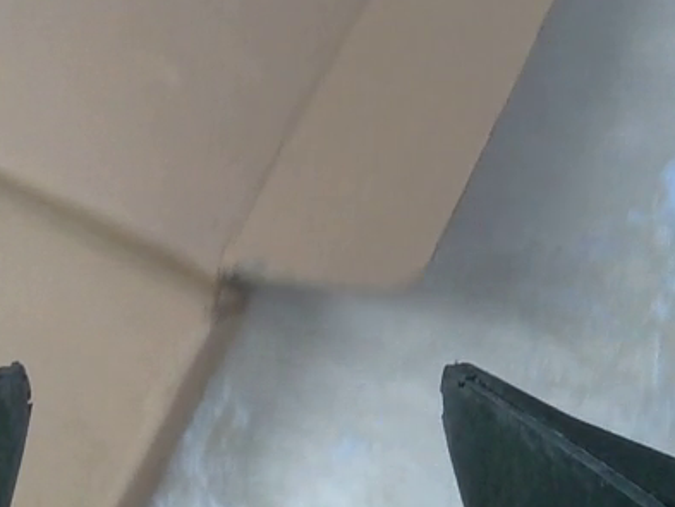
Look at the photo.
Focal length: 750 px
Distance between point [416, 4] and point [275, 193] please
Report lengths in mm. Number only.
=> 66
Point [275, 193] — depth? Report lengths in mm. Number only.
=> 204
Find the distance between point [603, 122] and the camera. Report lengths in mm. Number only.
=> 259
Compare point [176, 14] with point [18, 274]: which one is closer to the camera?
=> point [176, 14]
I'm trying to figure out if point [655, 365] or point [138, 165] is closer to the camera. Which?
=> point [138, 165]
